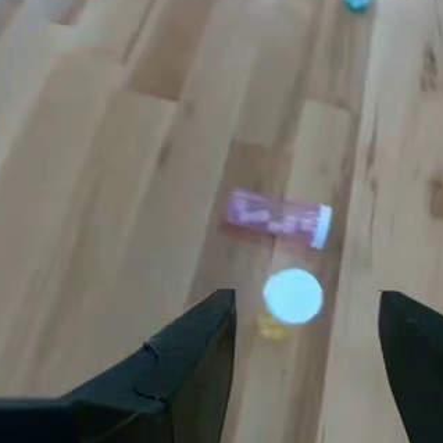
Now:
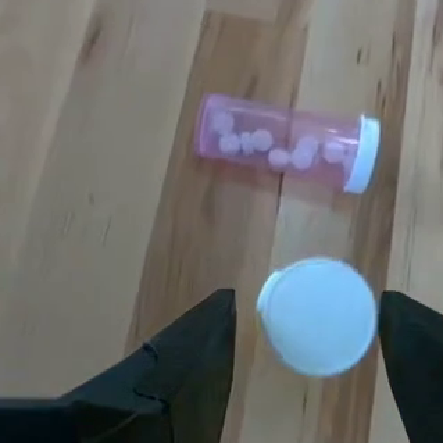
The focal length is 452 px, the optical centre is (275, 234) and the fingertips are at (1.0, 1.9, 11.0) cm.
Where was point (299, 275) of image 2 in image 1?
[287, 278]
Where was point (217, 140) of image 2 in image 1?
[237, 215]
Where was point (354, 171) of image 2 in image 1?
[317, 235]
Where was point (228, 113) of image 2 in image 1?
[244, 199]
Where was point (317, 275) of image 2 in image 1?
[296, 279]
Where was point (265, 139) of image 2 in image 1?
[266, 215]
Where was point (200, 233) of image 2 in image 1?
[225, 269]
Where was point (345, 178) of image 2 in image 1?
[311, 239]
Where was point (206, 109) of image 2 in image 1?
[231, 196]
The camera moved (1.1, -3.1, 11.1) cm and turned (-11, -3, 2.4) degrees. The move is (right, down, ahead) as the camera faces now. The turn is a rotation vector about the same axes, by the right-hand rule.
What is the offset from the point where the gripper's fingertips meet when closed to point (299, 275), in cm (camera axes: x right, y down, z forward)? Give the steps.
Match in image 1: (287, 278)
Lens distortion: small
Without the rotation = (287, 278) rotated by (11, 3, -2.4) degrees = (311, 190)
Disparity in y = 190 - 275 = -85 px
Pixels from centre = 190 - 234 = -44 px
Depth = (focal length × move down - pixels from centre × move ahead) / disparity = (452 × (-3.1) - (-44) × 11.1) / (-85) = (-1401.2 - (-488.4)) / (-85) = -912.8 / (-85) = 10.7 cm
Right of the camera = (x - centre x) × depth / focal length = (299 - 275) × 10.7 / 452 = 0.6 cm
Down from the camera = (y - centre y) × depth / focal length = (275 - 234) × 10.7 / 452 = 1.0 cm
Offset = (right, down, depth) - fingertips = (0.6, 1.0, 10.7) - (1.0, 1.9, 11.0) = (-0.4, -0.9, -0.3) cm
Between the fingers? yes
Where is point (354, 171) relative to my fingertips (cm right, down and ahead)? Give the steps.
Match in image 1: (317, 235)
Lens distortion: small
Without the rotation = (317, 235) rotated by (11, 3, -2.4) degrees = (340, 145)
Disparity in y = 145 - 171 = -26 px
Pixels from centre = 145 - 234 = -89 px
Depth = (focal length × move down - pixels from centre × move ahead) / disparity = (452 × (-3.1) - (-89) × 11.1) / (-26) = (-1401.2 - (-987.9)) / (-26) = -413.3 / (-26) = 15.9 cm
Right of the camera = (x - centre x) × depth / focal length = (354 - 275) × 15.9 / 452 = 2.8 cm
Down from the camera = (y - centre y) × depth / focal length = (171 - 234) × 15.9 / 452 = -2.2 cm
Offset = (right, down, depth) - fingertips = (2.8, -2.2, 15.9) - (1.0, 1.9, 11.0) = (1.8, -4.1, 4.9) cm
Between the fingers? no
